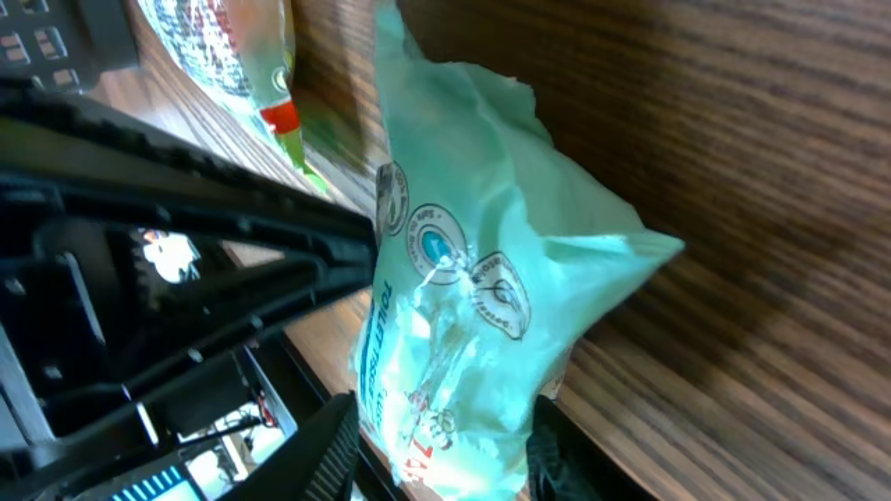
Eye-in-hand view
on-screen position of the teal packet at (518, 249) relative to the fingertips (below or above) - above
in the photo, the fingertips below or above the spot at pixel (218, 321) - below
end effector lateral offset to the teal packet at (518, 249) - right by 1.3 cm
